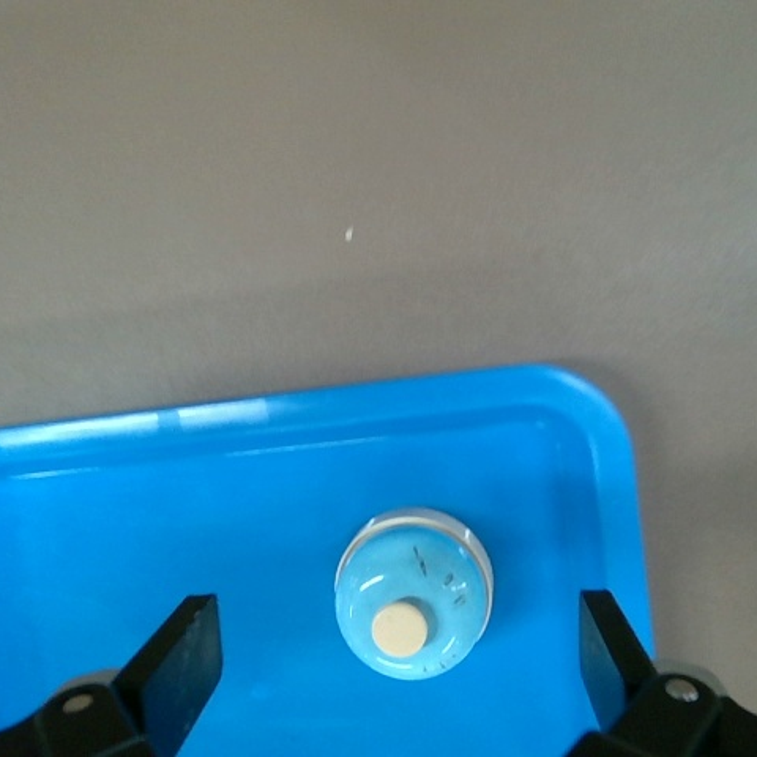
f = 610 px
how far away is the pale blue bell from the camera in this shot
Tell me briefly.

0.219 meters from the camera.

To grasp the pale blue bell, what opening width is needed? Tell me briefly.

Maybe 0.061 meters.

